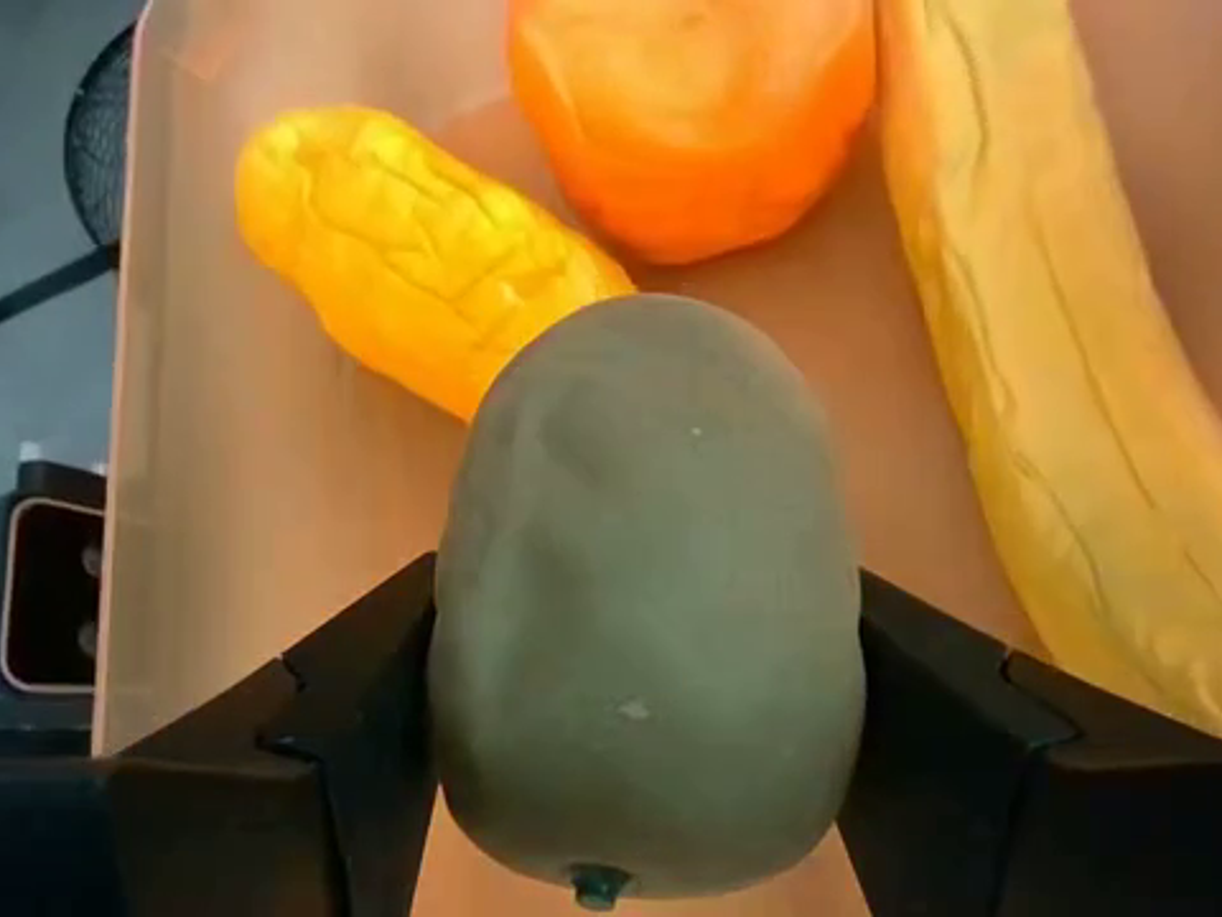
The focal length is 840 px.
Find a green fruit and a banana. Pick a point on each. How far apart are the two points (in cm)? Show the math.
Green fruit: pixel (647, 676), depth ≈ 7.2 cm
Banana: pixel (1185, 610), depth ≈ 10.8 cm
Gap across the image ≈ 7.5 cm
Depth gap = 10.8 - 7.2 = 3.6 cm
Distance = √(gap across the image² + depth gap²) = √(7.5² + 3.6²) = 8.3 cm
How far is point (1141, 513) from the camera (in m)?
0.11
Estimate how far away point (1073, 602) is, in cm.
11.7
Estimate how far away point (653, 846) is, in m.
0.07
